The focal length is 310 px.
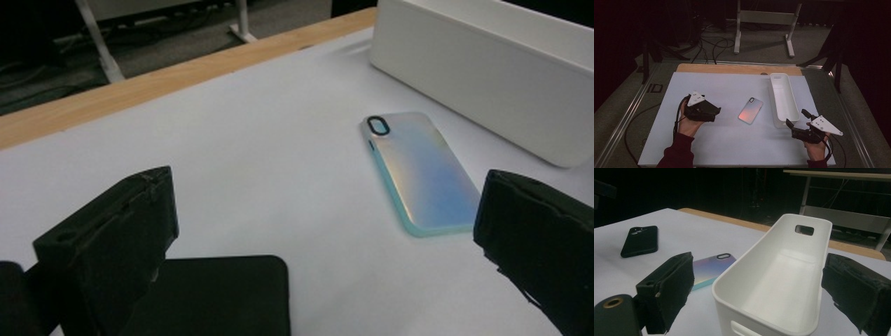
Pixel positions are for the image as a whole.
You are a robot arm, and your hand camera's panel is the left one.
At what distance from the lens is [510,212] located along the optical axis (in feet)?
0.246

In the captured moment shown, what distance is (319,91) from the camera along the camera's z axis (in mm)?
372

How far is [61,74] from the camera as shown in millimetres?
1488

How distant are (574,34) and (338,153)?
268 millimetres

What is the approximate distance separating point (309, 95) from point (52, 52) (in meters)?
1.476

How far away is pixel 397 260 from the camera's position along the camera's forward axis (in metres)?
0.228

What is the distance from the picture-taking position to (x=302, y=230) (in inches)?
9.51

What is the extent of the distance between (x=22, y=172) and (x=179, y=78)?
0.698 ft

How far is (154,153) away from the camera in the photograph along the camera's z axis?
29.1cm

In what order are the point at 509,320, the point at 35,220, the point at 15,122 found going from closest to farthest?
1. the point at 509,320
2. the point at 35,220
3. the point at 15,122

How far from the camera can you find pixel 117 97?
15.02 inches

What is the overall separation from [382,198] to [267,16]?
2.118 m

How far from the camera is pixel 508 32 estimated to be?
0.346 metres

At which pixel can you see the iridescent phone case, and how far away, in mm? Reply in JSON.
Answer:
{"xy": [420, 173], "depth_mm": 277}

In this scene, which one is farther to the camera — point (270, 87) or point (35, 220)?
point (270, 87)

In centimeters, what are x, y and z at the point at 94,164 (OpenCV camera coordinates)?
(-18.6, -0.4, 27.7)

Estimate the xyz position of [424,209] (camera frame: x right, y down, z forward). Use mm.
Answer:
(107, 34, 253)

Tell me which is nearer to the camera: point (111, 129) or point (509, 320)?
point (509, 320)
